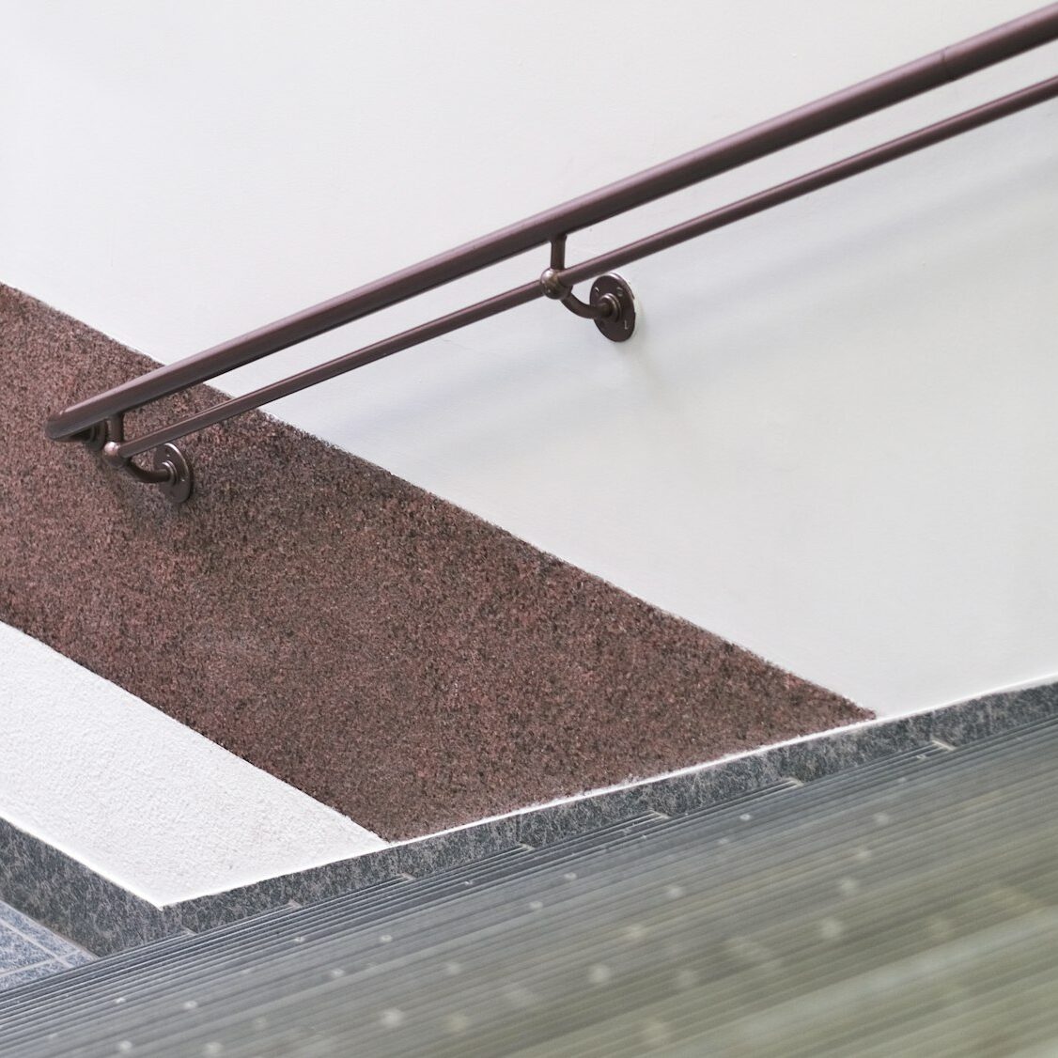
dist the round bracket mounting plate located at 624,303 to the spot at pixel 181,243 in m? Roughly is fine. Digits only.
0.6

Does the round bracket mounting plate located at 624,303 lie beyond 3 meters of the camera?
no

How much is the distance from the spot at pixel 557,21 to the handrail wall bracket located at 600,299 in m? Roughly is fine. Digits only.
0.3

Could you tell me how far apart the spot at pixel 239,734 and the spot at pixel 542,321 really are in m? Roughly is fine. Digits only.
0.7

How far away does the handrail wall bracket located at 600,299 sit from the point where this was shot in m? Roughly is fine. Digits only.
2.0

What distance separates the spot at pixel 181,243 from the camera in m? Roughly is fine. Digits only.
2.4

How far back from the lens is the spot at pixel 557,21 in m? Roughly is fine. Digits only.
2.0

